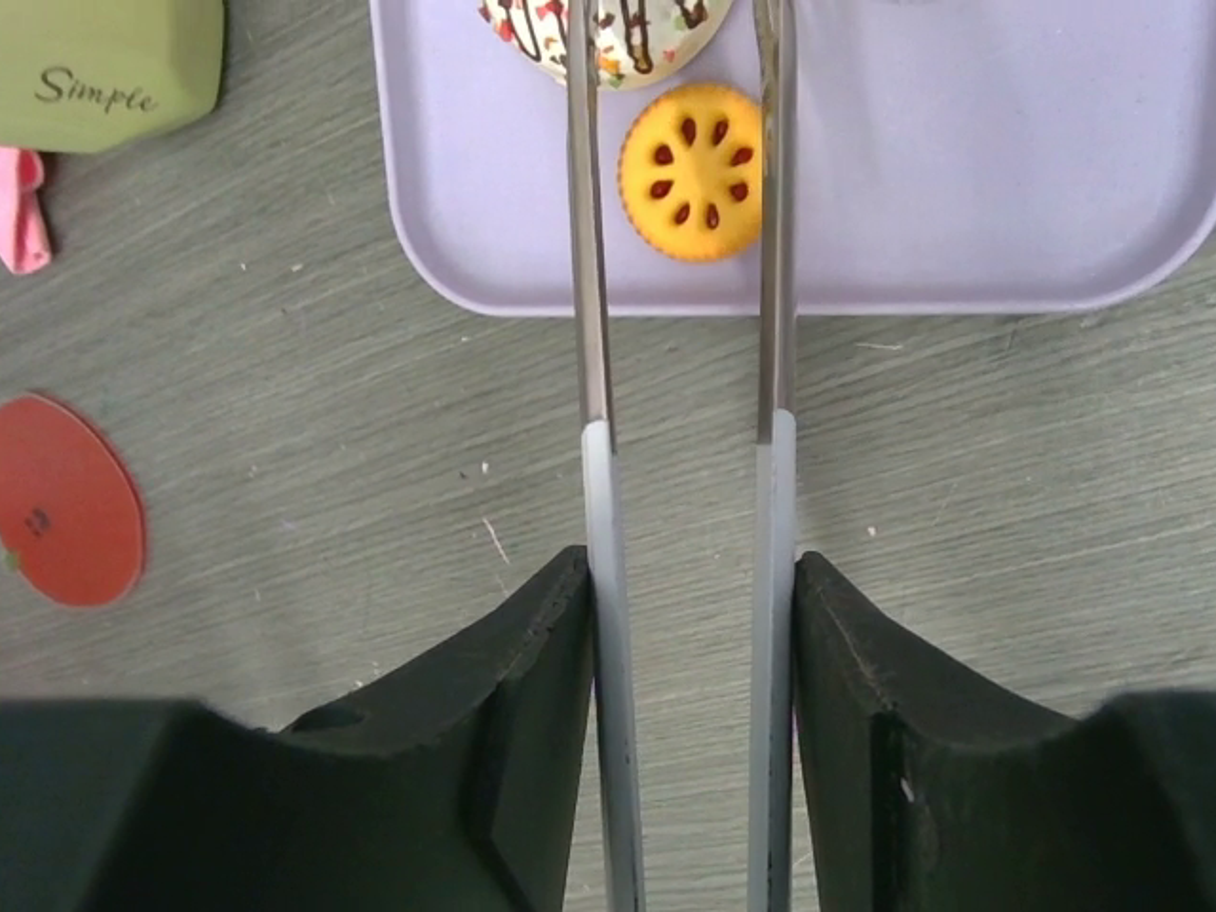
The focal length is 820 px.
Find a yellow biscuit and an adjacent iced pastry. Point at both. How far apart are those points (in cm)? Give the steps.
Yellow biscuit: pixel (690, 171), depth: about 21.9 cm
Adjacent iced pastry: pixel (643, 38), depth: about 20.2 cm
Difference in the image plane: about 2.9 cm
Depth difference = 21.9 - 20.2 = 1.7 cm
Straight-line distance = sqrt(difference in the image plane^2 + depth difference^2) = sqrt(2.9^2 + 1.7^2) = 3.4 cm
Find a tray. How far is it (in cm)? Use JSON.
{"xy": [1051, 190], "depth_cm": 20.5}
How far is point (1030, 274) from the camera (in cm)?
21.0
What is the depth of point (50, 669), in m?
0.34
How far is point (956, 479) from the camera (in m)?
0.23
